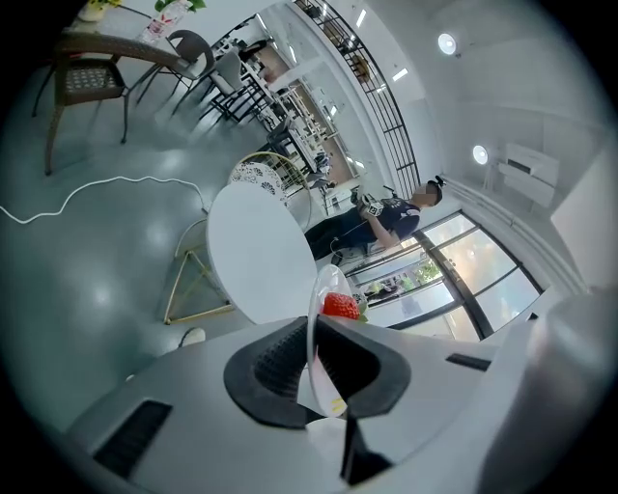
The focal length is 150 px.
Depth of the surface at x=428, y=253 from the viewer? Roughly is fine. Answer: Close to 3.4 m.
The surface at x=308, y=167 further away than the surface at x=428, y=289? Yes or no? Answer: no
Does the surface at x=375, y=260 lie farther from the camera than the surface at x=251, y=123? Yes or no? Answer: yes
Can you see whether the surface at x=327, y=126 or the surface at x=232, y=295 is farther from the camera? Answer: Probably the surface at x=327, y=126.
